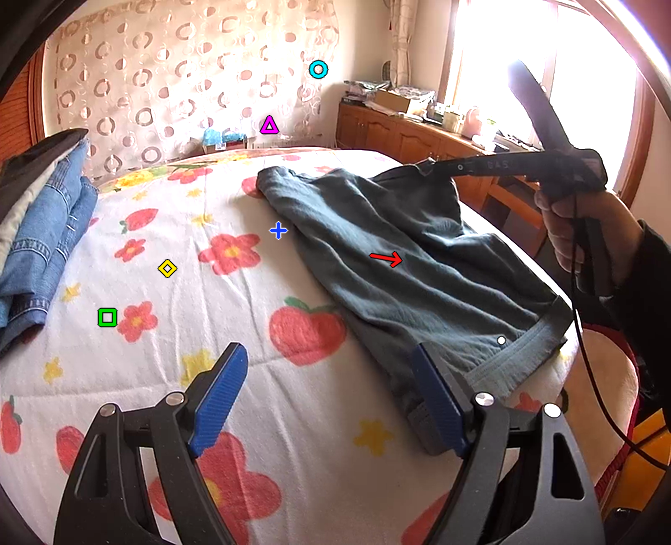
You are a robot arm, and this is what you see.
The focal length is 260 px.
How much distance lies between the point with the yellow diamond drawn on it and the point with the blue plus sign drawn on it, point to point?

0.107m

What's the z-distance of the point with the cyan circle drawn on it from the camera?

1.485m

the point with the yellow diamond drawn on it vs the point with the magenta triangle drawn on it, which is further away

the point with the magenta triangle drawn on it

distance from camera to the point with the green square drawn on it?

0.140m

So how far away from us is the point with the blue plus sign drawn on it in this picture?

0.236m

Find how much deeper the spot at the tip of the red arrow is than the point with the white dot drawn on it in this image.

0.047m

